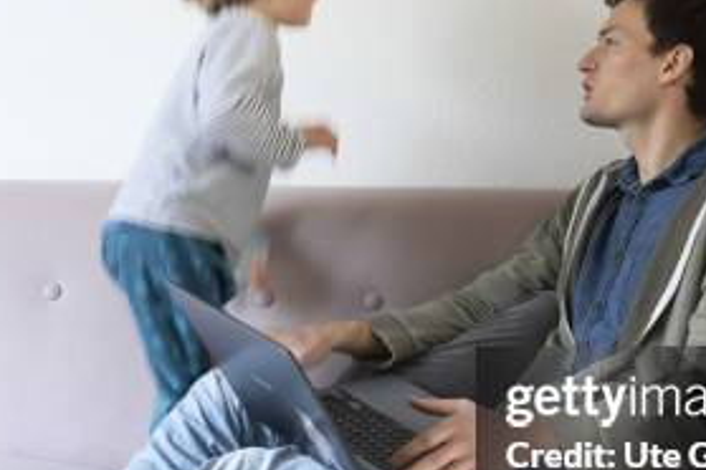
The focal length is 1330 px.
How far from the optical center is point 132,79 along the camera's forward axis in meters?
2.42

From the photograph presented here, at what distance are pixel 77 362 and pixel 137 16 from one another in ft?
2.16

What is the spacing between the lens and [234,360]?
1.65m

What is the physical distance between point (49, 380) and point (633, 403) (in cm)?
98

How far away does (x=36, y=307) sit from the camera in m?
2.17

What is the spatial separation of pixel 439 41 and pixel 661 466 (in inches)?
39.3

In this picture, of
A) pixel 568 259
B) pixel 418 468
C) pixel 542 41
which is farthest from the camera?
pixel 542 41

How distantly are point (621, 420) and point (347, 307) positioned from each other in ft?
2.04

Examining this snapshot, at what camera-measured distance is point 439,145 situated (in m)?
2.38

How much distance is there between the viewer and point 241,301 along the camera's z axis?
213 centimetres

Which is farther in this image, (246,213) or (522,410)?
(246,213)

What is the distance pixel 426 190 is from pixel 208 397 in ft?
1.92

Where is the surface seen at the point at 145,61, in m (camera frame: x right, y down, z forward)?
(-0.38, -0.31, 2.41)

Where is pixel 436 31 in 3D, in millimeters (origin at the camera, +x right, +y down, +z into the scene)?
(147, -359, 2348)

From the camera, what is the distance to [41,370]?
214cm

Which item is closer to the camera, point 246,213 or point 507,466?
point 507,466

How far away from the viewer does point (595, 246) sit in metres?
1.91

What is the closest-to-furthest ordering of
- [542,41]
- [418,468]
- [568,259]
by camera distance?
[418,468]
[568,259]
[542,41]

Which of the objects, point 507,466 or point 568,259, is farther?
point 568,259

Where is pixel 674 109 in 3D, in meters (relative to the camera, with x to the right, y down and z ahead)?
(0.45, -0.17, 1.86)

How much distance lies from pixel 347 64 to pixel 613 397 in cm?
95

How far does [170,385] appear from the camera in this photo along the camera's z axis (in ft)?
6.53

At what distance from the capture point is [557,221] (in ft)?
6.70
